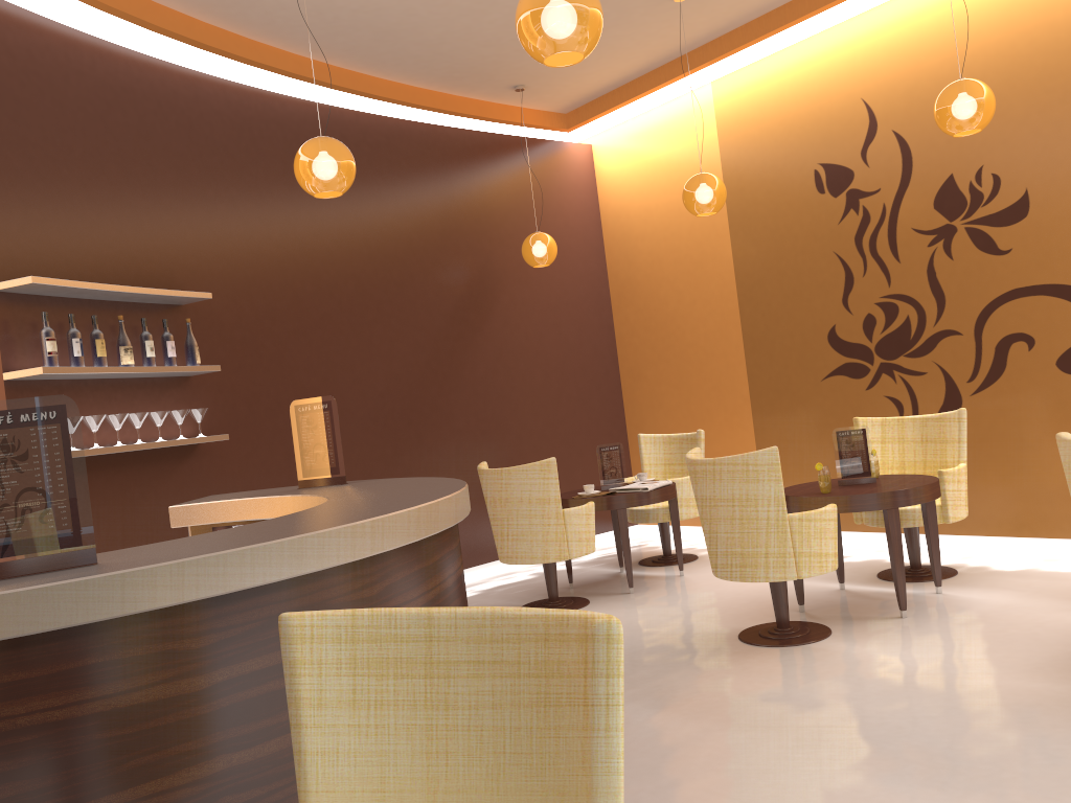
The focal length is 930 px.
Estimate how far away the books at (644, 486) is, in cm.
656.2
